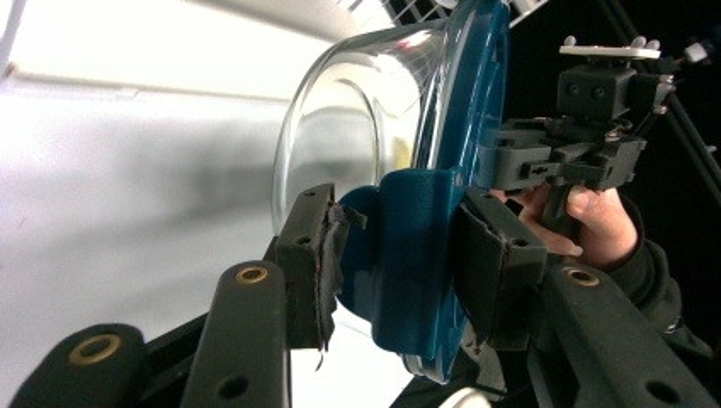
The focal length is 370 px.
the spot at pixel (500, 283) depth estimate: 0.073 m
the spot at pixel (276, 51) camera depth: 0.319 m
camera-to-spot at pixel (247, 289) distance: 0.064 m
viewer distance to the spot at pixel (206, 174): 0.230 m
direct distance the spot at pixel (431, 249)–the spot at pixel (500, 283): 0.021 m
